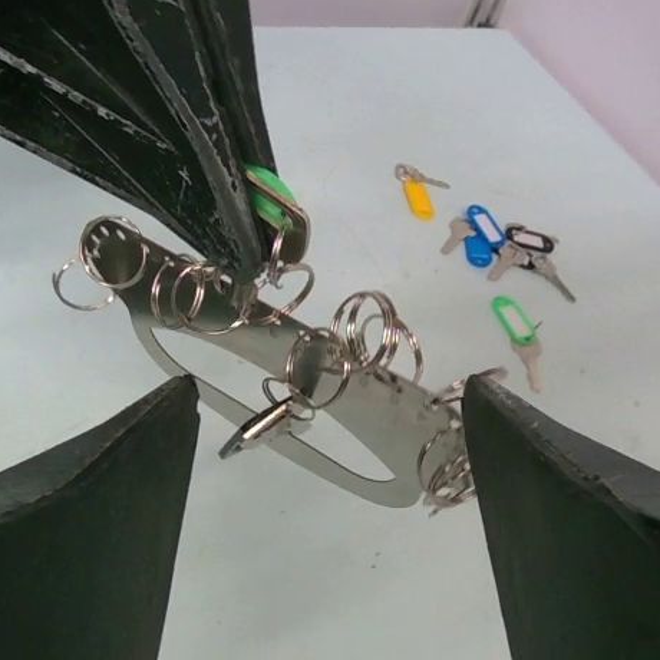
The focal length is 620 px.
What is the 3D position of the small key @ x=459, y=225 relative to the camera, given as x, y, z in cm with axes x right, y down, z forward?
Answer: (11.3, -8.1, 54.5)
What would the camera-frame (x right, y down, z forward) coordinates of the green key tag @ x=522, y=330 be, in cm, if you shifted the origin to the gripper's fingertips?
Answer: (15.1, -0.7, 33.6)
